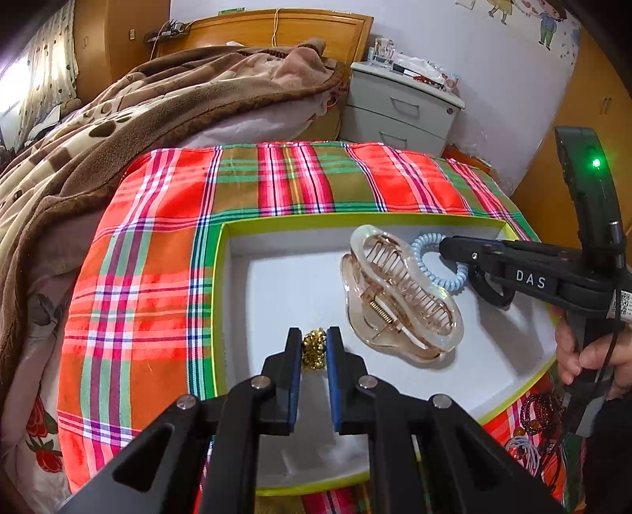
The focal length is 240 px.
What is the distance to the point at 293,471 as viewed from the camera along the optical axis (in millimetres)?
95

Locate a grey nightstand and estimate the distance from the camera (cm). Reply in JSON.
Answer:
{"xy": [399, 107], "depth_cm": 65.0}

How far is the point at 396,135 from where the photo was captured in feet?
2.41

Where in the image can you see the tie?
(425, 245)

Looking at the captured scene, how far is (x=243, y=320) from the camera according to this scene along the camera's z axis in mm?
143

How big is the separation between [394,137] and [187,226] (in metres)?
0.82

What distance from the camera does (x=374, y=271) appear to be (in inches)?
5.33

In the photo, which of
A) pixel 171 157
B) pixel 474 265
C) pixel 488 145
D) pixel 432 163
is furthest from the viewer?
pixel 488 145

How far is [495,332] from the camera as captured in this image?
0.16 m

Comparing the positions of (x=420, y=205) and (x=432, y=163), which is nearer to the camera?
(x=420, y=205)

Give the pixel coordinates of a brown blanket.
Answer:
(99, 131)

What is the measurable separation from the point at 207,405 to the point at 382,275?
11.0 cm

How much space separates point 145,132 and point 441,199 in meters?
0.45

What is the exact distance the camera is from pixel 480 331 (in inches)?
6.14

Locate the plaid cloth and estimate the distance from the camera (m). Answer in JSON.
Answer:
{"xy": [150, 257], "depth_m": 0.158}

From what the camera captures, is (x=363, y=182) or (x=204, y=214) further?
(x=363, y=182)

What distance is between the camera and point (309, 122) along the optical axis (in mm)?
603

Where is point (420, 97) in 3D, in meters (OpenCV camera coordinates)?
(0.359, -0.579, 0.593)

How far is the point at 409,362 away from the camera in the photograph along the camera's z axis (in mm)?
138

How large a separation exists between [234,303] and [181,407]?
3.45 inches

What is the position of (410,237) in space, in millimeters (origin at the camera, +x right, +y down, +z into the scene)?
(83, -29, 192)
